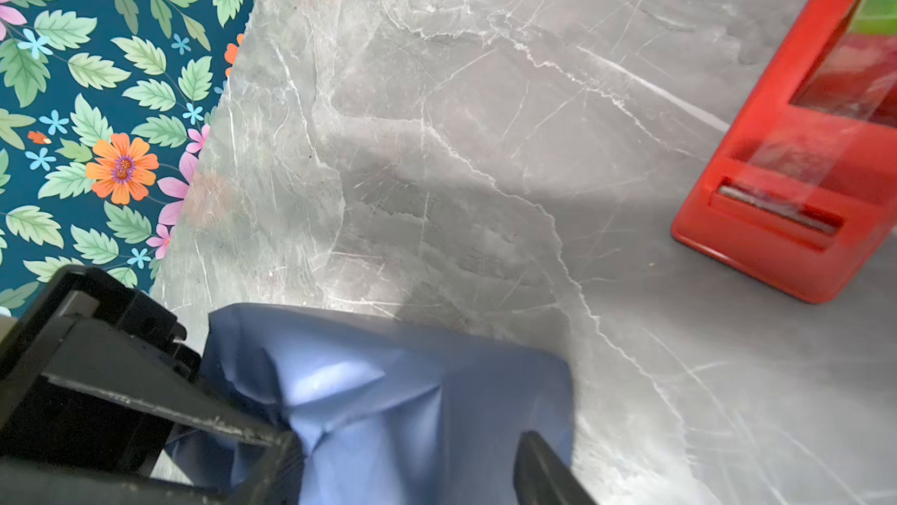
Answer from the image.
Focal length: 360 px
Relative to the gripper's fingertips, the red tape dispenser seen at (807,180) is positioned 13.2 cm to the right, 5.1 cm up and 5.0 cm forward.
